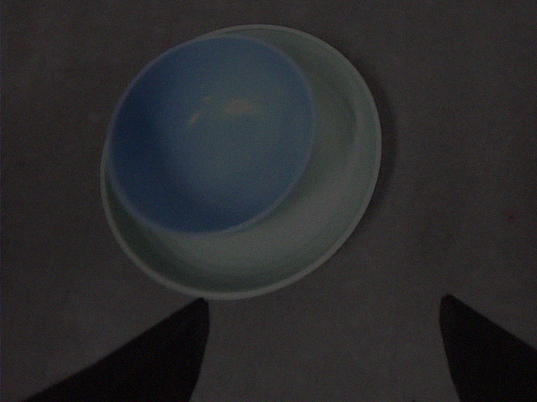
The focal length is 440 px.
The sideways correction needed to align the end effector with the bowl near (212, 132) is 8.7 cm left.
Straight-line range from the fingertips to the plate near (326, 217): 18.7 cm.
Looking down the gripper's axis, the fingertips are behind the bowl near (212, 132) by 23.9 cm.
